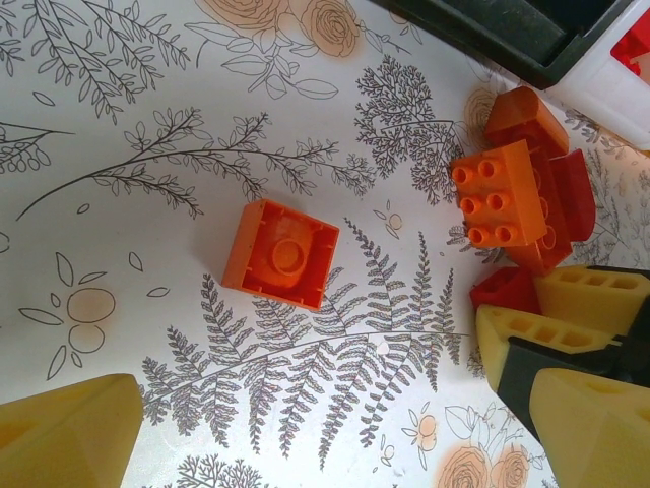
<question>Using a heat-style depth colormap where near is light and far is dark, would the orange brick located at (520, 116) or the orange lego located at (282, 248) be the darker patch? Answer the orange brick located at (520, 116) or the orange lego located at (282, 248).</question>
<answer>the orange brick</answer>
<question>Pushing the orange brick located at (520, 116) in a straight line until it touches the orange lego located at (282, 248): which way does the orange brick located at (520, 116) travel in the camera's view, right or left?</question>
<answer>left</answer>
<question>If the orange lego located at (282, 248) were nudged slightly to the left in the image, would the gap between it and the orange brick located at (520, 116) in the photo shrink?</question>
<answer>no</answer>
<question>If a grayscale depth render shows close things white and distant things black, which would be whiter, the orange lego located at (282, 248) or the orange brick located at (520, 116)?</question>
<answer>the orange lego</answer>
